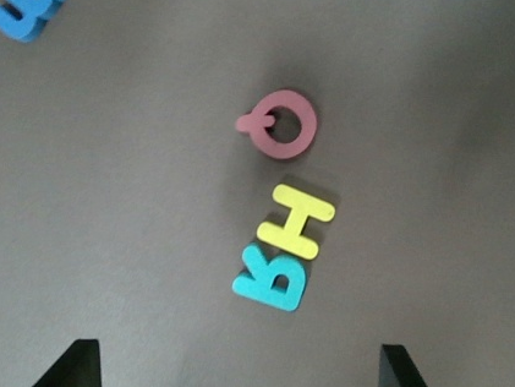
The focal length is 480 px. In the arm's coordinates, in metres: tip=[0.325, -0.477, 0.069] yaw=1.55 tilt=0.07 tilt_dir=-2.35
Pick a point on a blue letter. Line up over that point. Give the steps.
Blue letter: pixel (257, 287)
Where the gripper would land: (258, 302)
Gap right in the image ≈ 0.000 m
Gap up in the image ≈ 0.009 m
Image right, in the arm's axes = (cos(yaw), sin(yaw)) = (cos(1.55), sin(1.55)) = (0.021, 1.000)
Image up, in the arm's axes = (-sin(yaw), cos(yaw)) = (-1.000, 0.021)
Move = gap right × image right + gap up × image up = 0.000 × (0.021, 1.000) + 0.009 × (-1.000, 0.021) = (-0.009, 0.000) m
Target = tip + move = (0.325, -0.477) + (-0.009, 0.000) = (0.316, -0.477) m
Distance to move = √((-0.009)² + 0.000²) = 0.009 m
Lined up already (within 0.02 m)? 0.009 < 0.02, so yes
